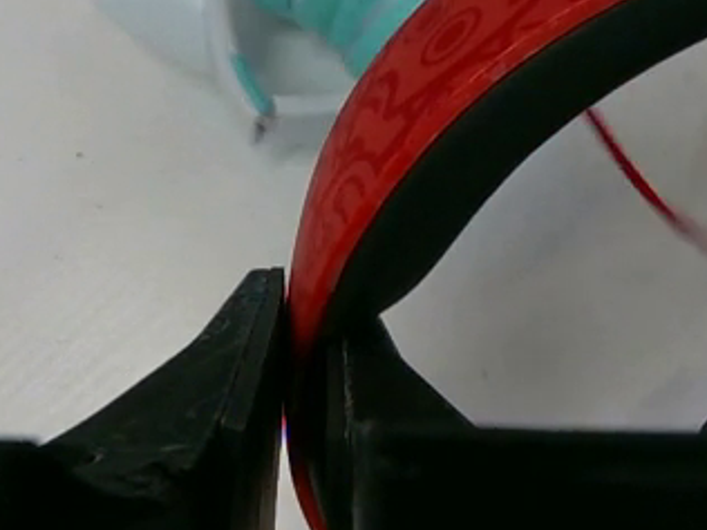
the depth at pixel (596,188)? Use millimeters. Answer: 343
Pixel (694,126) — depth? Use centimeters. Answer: 34.7
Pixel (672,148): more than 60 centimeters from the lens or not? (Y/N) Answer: N.
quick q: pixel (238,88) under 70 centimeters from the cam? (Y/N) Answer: Y.
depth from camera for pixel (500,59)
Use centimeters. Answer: 10.2
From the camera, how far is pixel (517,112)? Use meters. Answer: 0.107
